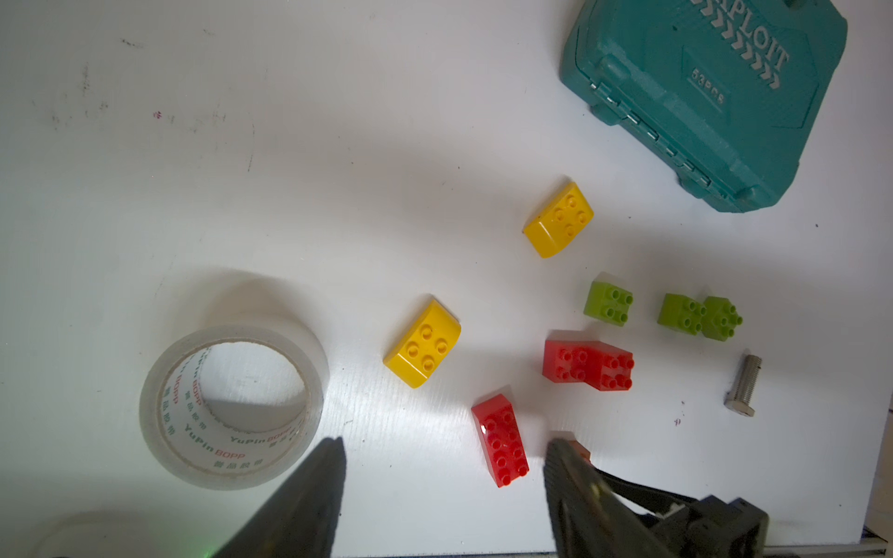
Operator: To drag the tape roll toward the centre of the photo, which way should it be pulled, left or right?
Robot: right
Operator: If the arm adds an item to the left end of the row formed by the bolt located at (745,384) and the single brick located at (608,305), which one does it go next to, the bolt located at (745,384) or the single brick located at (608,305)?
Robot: the single brick
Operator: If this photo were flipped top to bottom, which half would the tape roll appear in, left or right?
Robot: left
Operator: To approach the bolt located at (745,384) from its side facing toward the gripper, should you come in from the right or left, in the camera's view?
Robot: left
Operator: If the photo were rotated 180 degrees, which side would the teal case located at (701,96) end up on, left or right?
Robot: left
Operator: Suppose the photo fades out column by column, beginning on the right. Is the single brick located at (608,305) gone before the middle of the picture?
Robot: yes
